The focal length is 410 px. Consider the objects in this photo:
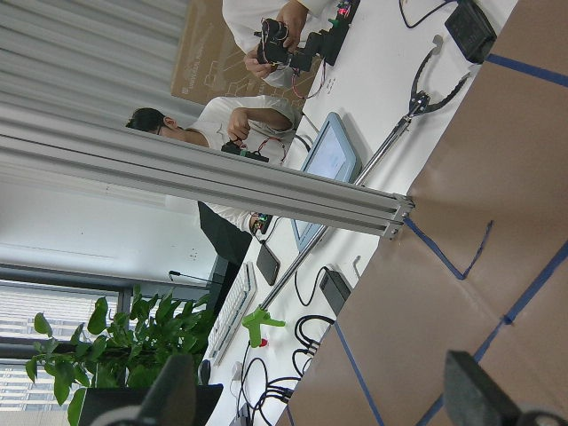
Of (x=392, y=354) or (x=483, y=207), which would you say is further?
(x=392, y=354)

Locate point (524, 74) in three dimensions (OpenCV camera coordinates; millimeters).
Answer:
(277, -161, 478)

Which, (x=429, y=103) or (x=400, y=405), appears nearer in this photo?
(x=400, y=405)

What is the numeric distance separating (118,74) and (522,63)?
3.189 meters

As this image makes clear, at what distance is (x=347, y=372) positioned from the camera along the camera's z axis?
0.683 metres

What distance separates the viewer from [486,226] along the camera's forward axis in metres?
0.488

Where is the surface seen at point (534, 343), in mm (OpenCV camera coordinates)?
(249, 130, 411)

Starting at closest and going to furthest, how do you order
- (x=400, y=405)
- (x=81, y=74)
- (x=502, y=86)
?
(x=502, y=86), (x=400, y=405), (x=81, y=74)

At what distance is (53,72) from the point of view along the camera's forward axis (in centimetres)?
302.5

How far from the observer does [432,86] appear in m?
0.732

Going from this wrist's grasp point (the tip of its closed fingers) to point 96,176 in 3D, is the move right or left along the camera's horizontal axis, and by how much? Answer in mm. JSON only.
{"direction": "left", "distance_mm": 223}

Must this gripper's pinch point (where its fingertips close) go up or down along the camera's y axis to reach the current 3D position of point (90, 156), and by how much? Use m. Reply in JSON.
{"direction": "up", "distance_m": 0.119}

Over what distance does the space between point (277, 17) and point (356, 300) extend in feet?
3.127

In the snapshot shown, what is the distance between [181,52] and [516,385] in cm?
274.3

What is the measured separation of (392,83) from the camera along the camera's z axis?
0.843 metres

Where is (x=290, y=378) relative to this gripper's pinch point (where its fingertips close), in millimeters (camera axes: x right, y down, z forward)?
(-1, 307, 750)

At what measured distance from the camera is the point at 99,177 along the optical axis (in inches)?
18.18

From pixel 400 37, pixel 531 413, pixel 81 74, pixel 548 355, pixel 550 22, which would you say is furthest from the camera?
pixel 81 74

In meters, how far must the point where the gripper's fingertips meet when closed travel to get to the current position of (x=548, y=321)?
0.349

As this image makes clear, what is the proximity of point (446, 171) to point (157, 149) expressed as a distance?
0.375m

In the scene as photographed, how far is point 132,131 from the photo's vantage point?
1.517 feet

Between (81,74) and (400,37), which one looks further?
(81,74)

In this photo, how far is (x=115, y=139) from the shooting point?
44.9 cm

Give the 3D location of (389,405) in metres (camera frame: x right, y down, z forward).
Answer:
(0.146, 0.272, 0.583)

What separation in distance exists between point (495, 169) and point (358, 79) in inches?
21.70

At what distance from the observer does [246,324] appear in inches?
41.21

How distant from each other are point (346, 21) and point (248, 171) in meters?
0.738
